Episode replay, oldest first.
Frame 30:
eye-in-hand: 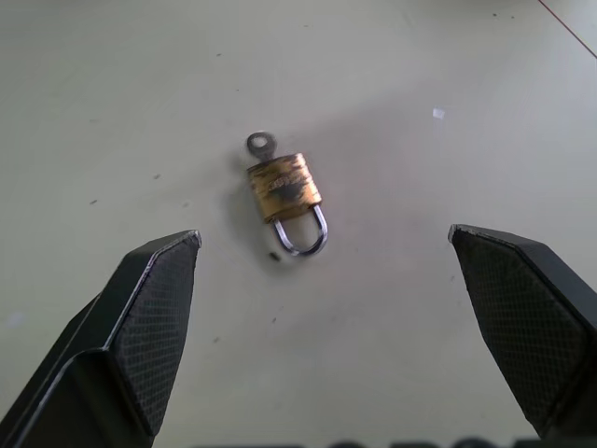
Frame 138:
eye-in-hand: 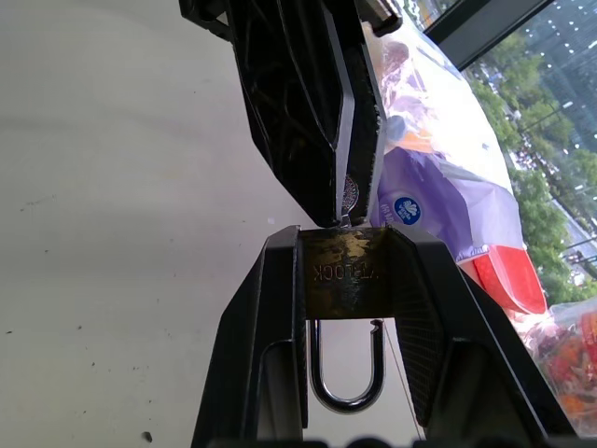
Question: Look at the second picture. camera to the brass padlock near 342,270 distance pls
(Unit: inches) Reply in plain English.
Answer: Roughly 3.7 inches.

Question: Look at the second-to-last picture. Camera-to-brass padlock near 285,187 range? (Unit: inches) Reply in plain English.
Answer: 5.4 inches, roughly.

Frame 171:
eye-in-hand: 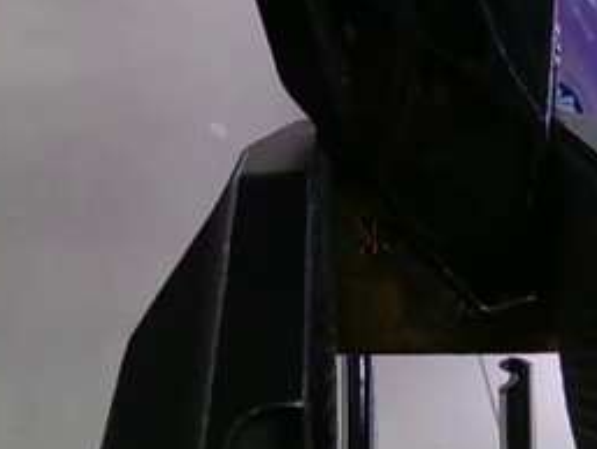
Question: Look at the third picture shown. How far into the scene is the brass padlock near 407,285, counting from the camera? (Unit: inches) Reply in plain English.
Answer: Depth: 3.5 inches.

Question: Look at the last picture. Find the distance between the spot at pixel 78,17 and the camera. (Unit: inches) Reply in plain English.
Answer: It's about 9.7 inches away.

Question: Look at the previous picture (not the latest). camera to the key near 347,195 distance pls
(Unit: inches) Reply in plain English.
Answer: It's 4.2 inches away.

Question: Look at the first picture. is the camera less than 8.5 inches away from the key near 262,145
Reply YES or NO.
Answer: YES

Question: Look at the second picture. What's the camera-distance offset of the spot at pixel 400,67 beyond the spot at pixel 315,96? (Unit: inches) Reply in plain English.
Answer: That's about 10.3 inches.

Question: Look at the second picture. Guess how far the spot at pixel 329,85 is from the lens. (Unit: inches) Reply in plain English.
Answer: Approximately 3.4 inches.

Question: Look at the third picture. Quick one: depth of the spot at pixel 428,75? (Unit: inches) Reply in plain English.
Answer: Around 3.3 inches.

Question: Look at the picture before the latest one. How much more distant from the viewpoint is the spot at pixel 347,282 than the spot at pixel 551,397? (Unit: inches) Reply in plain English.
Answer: Around 1.5 inches deeper.

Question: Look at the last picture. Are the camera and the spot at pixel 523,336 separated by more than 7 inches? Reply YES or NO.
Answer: NO

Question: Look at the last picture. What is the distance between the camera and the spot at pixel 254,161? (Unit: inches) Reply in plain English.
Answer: Around 3.4 inches.

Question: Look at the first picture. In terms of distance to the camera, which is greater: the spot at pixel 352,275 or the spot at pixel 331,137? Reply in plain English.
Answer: The more distant is the spot at pixel 331,137.

